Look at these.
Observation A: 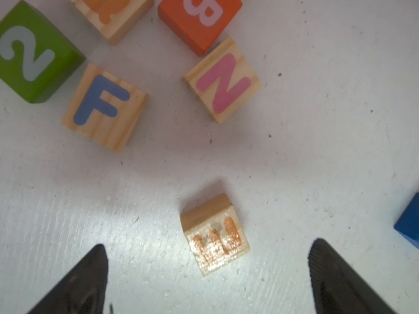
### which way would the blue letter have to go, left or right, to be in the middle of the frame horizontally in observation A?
right

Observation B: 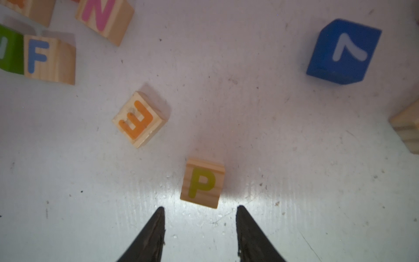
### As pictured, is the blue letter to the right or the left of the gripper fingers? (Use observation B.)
left

